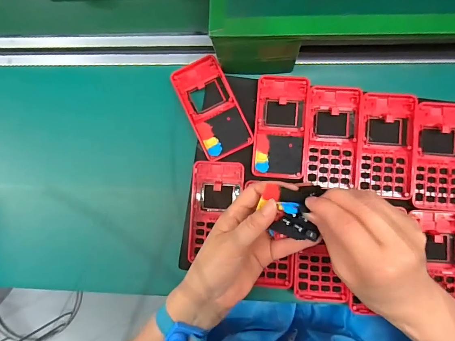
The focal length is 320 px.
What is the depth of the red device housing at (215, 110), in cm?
39.7
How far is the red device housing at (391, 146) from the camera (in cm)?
37.8
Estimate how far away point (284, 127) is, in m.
0.382
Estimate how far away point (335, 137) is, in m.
0.378
